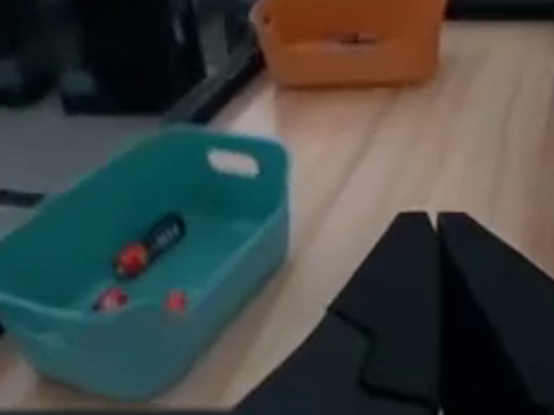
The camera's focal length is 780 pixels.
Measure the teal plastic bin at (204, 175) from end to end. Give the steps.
Actual size ~ 16.1 cm
Opposite edges: (30, 362), (278, 146)
Apparent size = sqrt((278 - 30)**2 + (362 - 146)**2) = 329 px
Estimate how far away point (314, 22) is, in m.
0.690
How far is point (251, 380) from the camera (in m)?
0.351
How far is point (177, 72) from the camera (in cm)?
258.8
